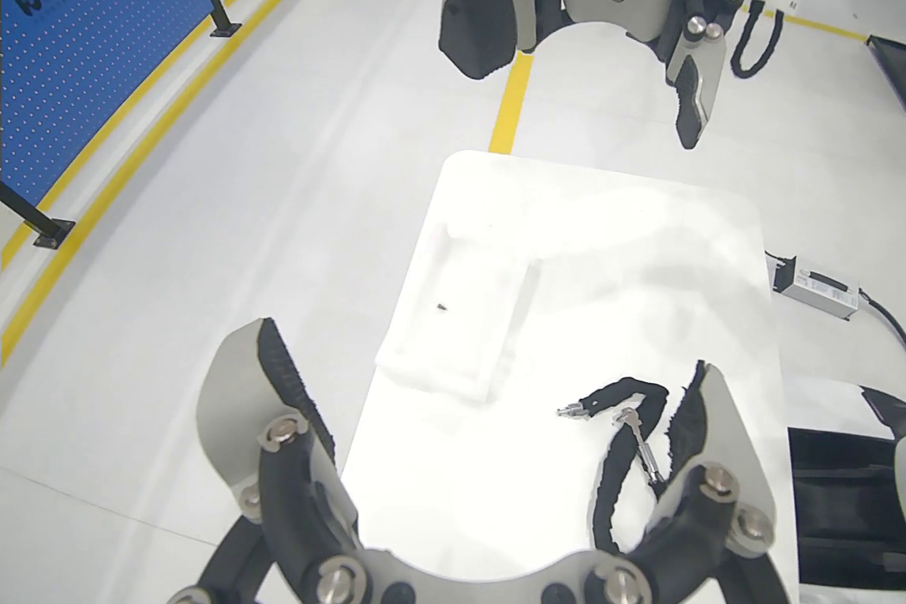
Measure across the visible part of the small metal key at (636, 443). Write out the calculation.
Actual size ≈ 10.1 cm
Opposite edges: (623, 409), (653, 483)
Size in the image = sqrt((653 - 623)^2 + (483 - 409)^2) = 80 px
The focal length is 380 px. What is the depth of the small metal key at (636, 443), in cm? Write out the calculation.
Depth = focal length * actual size / size in the image = 380 * 10.1 / 80 = 48.0 cm
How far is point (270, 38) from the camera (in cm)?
203.1
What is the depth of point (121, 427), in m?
1.120
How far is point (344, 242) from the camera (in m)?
1.423
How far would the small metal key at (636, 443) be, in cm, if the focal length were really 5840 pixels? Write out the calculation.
Depth = focal length * actual size / size in the image = 5840 * 10.1 / 80 = 737.3 cm
